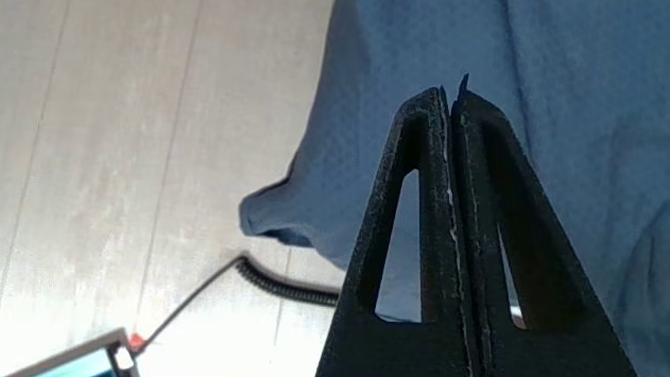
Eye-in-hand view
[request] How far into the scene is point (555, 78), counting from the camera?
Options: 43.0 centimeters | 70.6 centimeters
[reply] 43.0 centimeters
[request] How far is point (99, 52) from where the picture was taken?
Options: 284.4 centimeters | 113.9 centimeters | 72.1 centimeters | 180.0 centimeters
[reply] 113.9 centimeters
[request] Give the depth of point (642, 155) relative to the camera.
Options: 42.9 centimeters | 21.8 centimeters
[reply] 42.9 centimeters
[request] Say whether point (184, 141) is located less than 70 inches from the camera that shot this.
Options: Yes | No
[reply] Yes
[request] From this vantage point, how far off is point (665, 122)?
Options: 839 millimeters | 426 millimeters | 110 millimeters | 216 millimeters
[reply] 426 millimeters
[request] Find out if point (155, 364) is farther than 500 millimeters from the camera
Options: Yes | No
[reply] Yes
